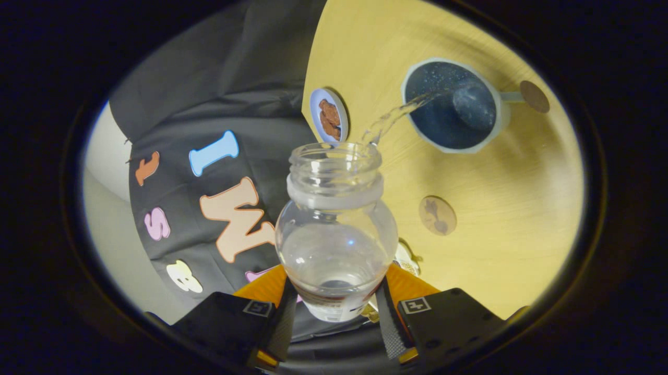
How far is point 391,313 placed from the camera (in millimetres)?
65

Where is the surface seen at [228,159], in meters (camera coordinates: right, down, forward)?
(-0.516, -0.190, 0.672)

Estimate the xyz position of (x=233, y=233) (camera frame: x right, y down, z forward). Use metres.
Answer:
(-0.466, 0.200, 0.636)

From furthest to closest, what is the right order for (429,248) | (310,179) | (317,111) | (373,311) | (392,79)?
1. (317,111)
2. (373,311)
3. (429,248)
4. (392,79)
5. (310,179)

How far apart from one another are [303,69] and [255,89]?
0.995 ft

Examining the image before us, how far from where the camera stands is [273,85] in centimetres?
71.3

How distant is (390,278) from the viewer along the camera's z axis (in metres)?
0.103

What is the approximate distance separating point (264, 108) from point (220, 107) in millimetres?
293

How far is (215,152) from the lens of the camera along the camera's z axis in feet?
2.168

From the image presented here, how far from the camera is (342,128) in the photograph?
0.376m

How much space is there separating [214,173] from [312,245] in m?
0.826

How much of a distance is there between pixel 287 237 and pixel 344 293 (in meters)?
0.047

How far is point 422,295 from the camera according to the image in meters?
0.076

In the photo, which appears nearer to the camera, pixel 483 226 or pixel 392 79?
pixel 483 226

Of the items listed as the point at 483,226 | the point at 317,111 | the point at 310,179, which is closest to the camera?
the point at 310,179

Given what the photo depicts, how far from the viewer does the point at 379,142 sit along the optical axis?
1.077 feet

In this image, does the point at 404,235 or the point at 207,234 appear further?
the point at 207,234

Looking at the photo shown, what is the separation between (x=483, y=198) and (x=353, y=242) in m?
0.211

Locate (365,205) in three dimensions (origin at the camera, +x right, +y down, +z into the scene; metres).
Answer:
(0.012, 0.006, 0.073)

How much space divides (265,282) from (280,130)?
2.576 ft

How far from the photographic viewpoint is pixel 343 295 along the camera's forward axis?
7.9 cm

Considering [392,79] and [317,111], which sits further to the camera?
[317,111]

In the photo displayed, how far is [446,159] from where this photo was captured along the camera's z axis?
0.205 meters
